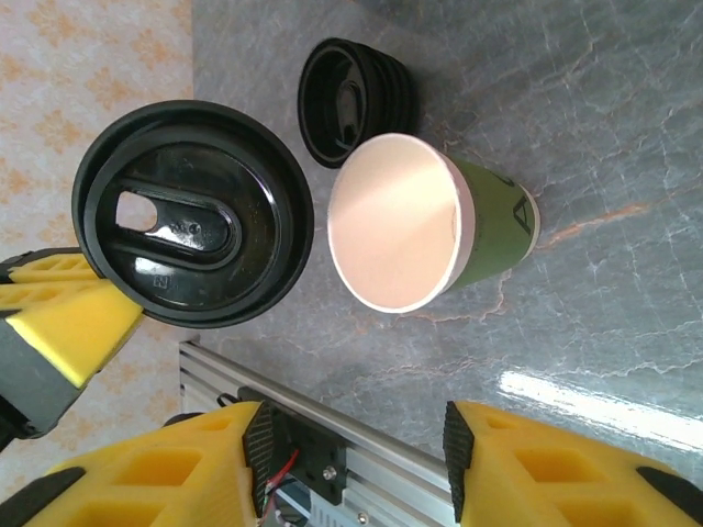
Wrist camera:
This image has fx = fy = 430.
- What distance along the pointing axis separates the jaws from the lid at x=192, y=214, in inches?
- ~3.1 in
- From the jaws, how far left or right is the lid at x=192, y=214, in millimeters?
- left: 59 mm
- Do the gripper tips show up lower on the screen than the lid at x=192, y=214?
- yes
